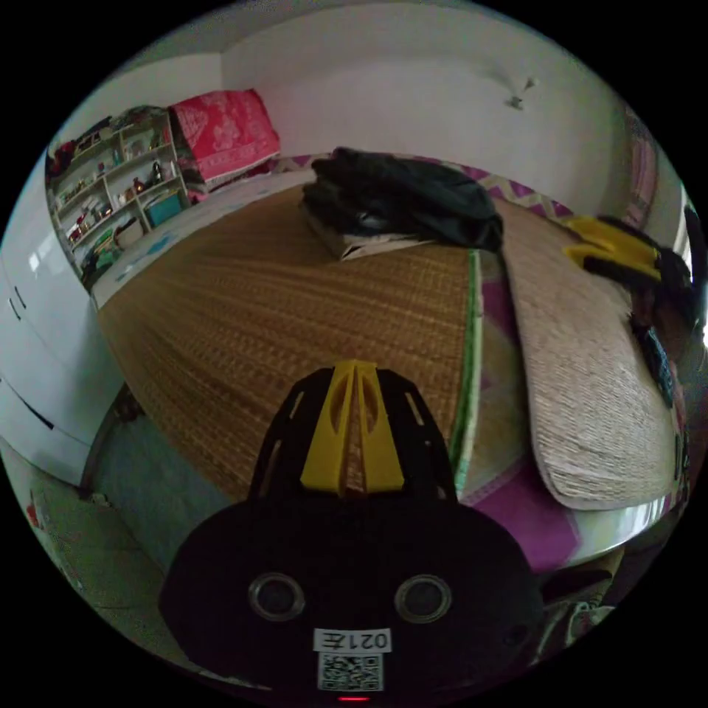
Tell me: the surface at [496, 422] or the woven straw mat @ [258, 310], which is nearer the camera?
The surface at [496, 422].
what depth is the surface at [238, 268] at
381 millimetres.
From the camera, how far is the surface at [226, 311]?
301 millimetres.
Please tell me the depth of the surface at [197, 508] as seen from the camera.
143 millimetres.
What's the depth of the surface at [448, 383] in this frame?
226 millimetres.
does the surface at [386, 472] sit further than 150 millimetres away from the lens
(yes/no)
No.
